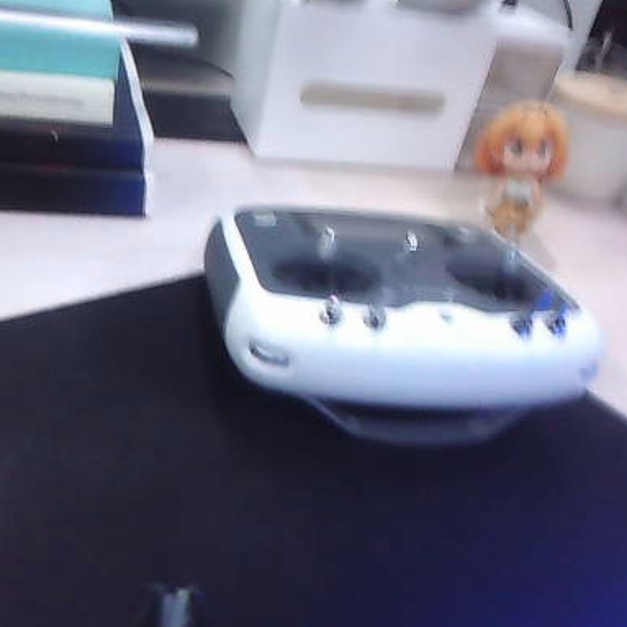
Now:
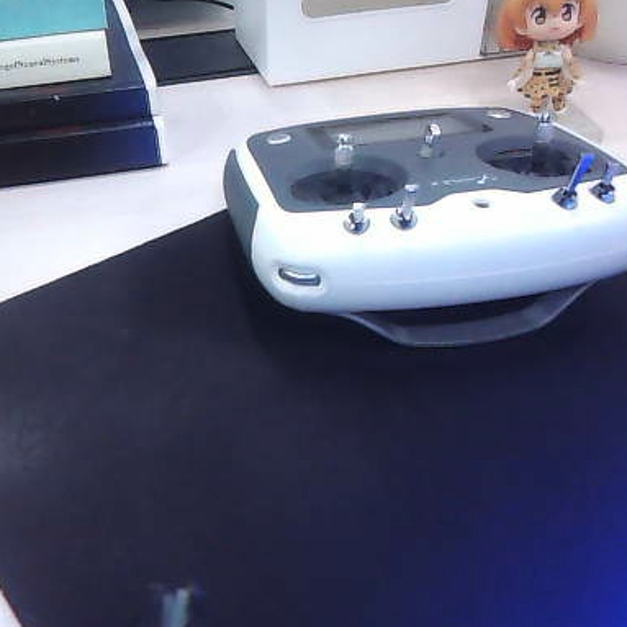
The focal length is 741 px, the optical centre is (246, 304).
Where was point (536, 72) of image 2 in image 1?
[505, 198]
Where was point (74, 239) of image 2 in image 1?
[48, 275]
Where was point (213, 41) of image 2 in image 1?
[207, 103]
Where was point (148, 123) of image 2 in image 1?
[138, 175]
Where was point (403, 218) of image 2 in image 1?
[375, 318]
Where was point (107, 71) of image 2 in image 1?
[108, 119]
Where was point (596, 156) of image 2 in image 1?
[554, 292]
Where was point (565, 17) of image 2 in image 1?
[539, 154]
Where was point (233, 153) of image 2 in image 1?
[220, 223]
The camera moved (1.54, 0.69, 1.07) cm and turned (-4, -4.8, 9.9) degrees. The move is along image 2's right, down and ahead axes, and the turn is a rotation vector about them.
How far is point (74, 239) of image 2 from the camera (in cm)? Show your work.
In image 1: (48, 275)
Lens distortion: small
With the camera's turn undone = (48, 275) rotated by (4, 4.8, -9.9) degrees = (106, 253)
Disparity in x = 106 - 74 = 32 px
Pixels from centre = 106 - 246 = -140 px
Depth = (focal length * move right - pixels from centre * move ahead) / disparity = (741 * 1.54 - (-140) * 1.07) / 32 = (1141.14 - (-149.8)) / 32 = 1290.94 / 32 = 40.3 cm
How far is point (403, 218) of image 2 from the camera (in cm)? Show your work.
In image 1: (375, 318)
Lens distortion: small
With the camera's turn undone = (375, 318) rotated by (4, 4.8, -9.9) degrees = (436, 238)
Disparity in x = 436 - 403 = 33 px
Pixels from centre = 436 - 246 = 190 px
Depth = (focal length * move right - pixels from centre * move ahead) / disparity = (741 * 1.54 - 190 * 1.07) / 33 = (1141.14 - 203.3) / 33 = 937.84 / 33 = 28.4 cm
